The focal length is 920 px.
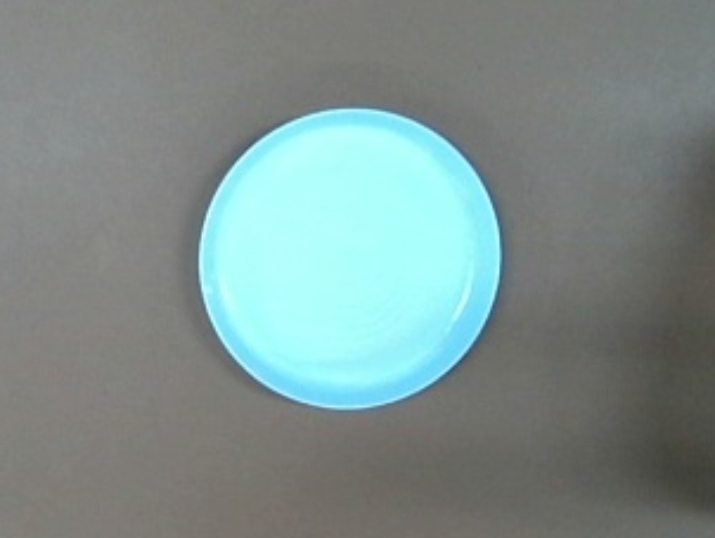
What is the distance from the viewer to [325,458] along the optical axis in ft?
1.995

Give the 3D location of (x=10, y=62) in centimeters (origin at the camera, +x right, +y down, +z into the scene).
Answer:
(-21.9, -13.1, 57.1)

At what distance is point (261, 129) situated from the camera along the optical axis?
0.589 metres

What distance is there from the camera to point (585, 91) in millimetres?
607

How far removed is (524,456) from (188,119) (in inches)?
12.17

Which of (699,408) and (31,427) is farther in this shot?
(699,408)

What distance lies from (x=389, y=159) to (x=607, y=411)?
21.7 centimetres

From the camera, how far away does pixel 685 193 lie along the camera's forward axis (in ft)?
2.028

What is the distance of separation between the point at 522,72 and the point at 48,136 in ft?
0.976

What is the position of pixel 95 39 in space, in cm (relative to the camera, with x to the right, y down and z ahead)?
(-16.5, -14.4, 57.5)

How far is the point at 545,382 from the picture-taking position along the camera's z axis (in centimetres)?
61.8

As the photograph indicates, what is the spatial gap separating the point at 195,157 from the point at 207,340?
117 millimetres

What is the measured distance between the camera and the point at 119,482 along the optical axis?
595mm

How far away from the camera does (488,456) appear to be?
618 millimetres

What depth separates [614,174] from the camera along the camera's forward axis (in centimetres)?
61.3

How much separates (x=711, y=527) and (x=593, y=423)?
108 mm

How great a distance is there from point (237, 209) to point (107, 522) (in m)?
0.229

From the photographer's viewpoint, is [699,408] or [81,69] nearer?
[81,69]

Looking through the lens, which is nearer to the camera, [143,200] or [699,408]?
[143,200]

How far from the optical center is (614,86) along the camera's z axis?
23.97 inches

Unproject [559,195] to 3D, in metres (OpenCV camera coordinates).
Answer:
(0.123, -0.044, 0.610)
